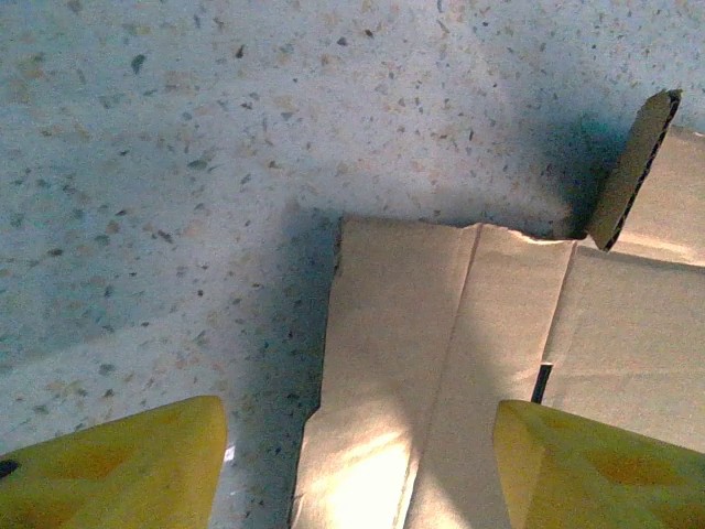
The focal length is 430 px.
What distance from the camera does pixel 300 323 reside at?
12.7 cm

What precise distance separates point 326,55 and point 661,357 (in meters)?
0.211

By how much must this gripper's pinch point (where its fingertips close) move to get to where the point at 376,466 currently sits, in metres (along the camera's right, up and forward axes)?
(0.007, -0.034, 0.051)

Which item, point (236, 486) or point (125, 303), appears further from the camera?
point (236, 486)

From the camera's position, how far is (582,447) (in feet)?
0.223

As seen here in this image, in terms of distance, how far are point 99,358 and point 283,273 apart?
0.168ft

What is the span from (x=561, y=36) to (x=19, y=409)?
0.638 ft

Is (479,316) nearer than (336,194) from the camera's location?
No

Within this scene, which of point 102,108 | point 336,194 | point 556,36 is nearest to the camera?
point 102,108

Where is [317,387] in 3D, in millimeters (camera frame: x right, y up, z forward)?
(-11, -39, 134)

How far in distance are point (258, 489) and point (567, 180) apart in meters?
0.153

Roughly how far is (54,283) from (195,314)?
33mm

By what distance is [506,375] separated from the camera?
6.40 inches

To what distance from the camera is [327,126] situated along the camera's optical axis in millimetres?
119

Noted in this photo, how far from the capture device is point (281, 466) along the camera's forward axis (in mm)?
135

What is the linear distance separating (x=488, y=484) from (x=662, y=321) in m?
0.116

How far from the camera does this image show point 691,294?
0.208 metres

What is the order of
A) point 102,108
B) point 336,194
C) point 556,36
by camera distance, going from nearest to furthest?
point 102,108, point 336,194, point 556,36

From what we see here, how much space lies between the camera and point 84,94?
0.095m

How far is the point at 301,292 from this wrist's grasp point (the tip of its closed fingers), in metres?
0.045

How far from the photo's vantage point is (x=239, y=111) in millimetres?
109

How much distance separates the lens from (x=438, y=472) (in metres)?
0.158

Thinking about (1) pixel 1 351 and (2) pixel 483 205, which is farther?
(2) pixel 483 205

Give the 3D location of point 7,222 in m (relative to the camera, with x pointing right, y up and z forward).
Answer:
(-0.076, 0.009, 0.093)

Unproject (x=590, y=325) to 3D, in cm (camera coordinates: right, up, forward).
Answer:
(10.2, -2.6, 18.1)

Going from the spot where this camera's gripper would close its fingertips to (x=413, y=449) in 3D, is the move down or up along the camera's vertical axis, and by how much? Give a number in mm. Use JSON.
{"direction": "down", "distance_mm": 31}

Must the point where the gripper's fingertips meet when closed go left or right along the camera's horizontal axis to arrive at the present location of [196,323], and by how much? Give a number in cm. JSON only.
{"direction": "left", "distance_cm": 4.3}
